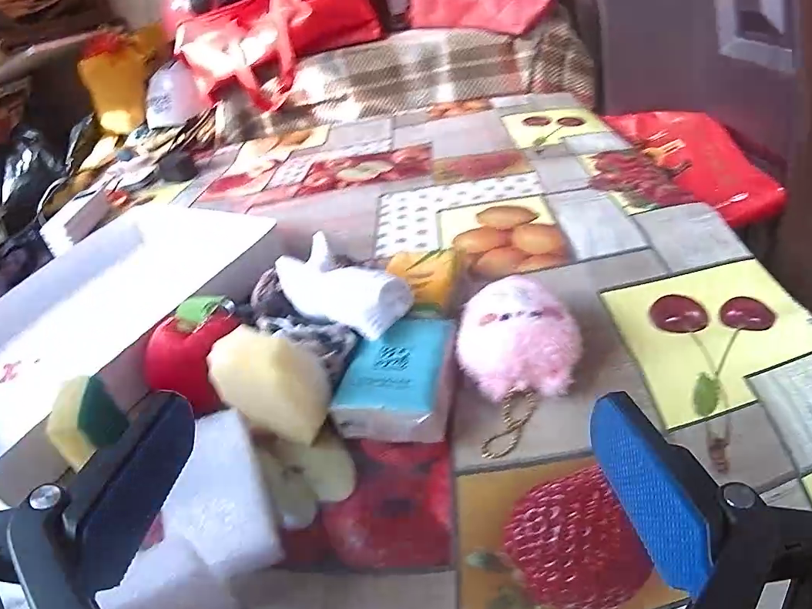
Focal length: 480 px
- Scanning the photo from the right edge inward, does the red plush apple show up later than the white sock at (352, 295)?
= yes
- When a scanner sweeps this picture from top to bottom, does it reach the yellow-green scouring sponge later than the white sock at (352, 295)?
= yes
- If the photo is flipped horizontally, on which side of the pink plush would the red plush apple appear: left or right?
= right
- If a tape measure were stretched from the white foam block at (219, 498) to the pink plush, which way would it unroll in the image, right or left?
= right
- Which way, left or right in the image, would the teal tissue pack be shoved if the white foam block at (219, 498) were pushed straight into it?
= right
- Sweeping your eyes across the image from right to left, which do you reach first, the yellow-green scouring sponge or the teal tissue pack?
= the teal tissue pack
